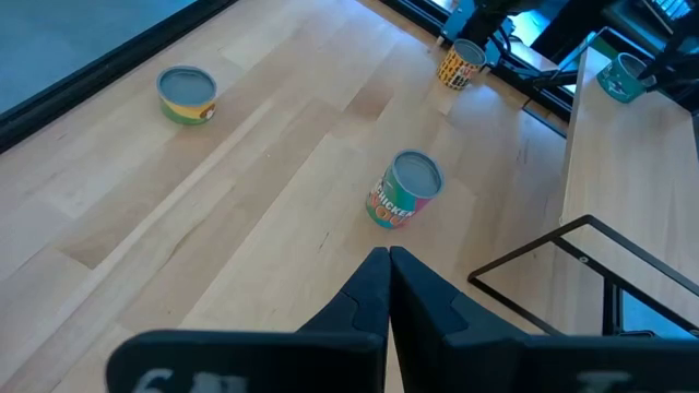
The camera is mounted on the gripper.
check: width of the red-labelled can at (404, 189) < 1 inch? Return a boolean. Answer: false
If you measured the red-labelled can at (404, 189) with a tape, what would you get along its longest side? Answer: approximately 4.0 inches
